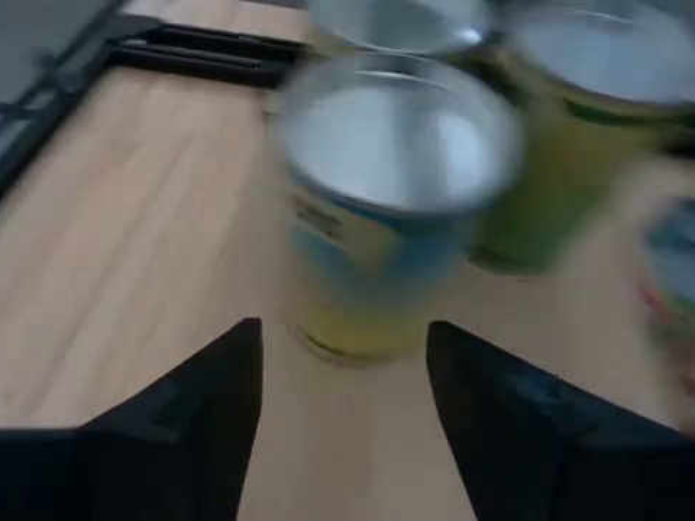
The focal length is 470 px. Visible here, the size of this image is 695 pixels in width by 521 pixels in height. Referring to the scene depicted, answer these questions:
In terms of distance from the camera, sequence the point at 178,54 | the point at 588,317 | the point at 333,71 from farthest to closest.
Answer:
1. the point at 178,54
2. the point at 588,317
3. the point at 333,71

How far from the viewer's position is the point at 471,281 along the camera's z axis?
0.41m

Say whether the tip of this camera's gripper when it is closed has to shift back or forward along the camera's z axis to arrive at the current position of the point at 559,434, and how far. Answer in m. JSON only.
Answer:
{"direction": "back", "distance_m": 0.046}

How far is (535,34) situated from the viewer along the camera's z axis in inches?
6.57

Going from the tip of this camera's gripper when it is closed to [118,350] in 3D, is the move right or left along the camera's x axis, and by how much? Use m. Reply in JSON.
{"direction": "left", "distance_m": 0.173}

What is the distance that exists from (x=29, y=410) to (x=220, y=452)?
318 mm

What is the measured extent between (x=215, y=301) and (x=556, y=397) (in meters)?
0.33

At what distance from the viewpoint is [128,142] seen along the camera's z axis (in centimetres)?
46.7

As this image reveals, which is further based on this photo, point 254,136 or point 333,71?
point 254,136

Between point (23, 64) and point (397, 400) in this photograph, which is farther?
point (23, 64)

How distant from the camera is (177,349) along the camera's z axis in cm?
34.2

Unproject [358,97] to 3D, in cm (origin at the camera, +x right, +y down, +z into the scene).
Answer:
(0.3, -4.8, 13.8)

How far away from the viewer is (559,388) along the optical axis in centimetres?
7.5

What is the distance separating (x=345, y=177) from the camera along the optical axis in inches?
4.64

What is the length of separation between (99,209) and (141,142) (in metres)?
0.09

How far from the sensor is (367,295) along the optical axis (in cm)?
14.7

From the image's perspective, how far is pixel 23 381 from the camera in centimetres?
31.5

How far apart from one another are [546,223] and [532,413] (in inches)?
5.77

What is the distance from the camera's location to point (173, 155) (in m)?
0.46

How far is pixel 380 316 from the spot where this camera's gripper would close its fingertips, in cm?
5.0

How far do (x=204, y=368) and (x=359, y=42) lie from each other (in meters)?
0.12

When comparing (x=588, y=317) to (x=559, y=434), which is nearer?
(x=559, y=434)

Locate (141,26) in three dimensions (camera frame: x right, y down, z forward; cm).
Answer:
(-25.5, -29.0, 56.0)

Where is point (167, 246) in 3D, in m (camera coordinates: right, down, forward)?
(-0.157, -0.012, 0.396)

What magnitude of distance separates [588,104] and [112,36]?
0.57 metres

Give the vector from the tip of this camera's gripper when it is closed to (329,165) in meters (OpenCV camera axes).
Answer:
(-0.006, -0.044, 0.010)

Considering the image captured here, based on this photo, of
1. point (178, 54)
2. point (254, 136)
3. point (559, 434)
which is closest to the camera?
point (559, 434)
